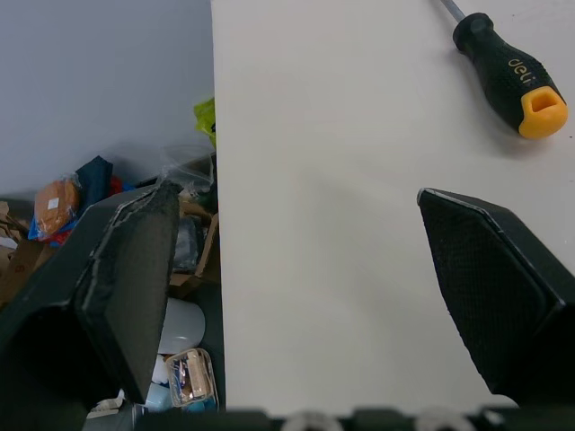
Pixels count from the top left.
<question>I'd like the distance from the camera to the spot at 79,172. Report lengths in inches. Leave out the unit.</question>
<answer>39.7</answer>
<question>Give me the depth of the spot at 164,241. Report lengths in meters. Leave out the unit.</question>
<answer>0.085</answer>
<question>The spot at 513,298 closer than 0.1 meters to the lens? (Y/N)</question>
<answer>Y</answer>
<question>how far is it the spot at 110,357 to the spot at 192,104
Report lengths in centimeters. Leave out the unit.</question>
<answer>86.4</answer>
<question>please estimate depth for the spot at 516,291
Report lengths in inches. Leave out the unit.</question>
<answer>2.4</answer>
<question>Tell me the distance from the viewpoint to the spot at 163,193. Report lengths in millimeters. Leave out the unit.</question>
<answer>87</answer>
